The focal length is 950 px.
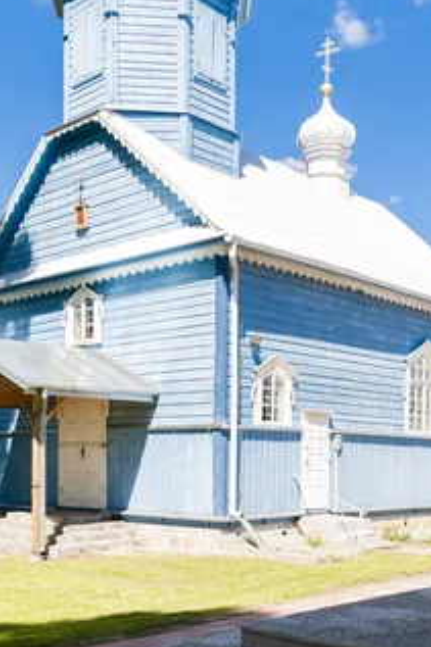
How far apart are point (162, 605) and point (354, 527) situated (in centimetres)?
770

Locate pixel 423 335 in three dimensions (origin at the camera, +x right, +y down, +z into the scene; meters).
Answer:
(4.70, 0.26, 21.70)

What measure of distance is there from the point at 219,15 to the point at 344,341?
741cm

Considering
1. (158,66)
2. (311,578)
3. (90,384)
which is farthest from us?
(158,66)

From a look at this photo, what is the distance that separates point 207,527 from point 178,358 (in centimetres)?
281

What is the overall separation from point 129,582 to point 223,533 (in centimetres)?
344

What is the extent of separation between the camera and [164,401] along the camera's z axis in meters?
16.7

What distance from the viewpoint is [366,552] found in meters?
16.1

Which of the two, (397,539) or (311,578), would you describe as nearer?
(311,578)

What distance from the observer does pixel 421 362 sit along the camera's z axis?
2164 centimetres

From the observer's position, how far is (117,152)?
1811 cm

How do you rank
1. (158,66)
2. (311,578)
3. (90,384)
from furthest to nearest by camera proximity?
(158,66) → (90,384) → (311,578)

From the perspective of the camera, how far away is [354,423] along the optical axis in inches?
755

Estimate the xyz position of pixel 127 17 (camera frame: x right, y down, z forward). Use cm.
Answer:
(-178, -620, 1879)

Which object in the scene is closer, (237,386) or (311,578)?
(311,578)

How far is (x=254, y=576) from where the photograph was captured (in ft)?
42.9

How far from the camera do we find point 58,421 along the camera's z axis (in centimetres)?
1878

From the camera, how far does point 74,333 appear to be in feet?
62.1

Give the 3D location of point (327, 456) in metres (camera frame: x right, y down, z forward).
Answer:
(2.11, 2.47, 18.31)

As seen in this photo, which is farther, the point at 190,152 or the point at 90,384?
the point at 190,152

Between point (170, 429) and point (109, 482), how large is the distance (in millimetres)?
1916

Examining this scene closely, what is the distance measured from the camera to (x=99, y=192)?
60.9ft

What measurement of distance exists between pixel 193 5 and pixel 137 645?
14.1 meters
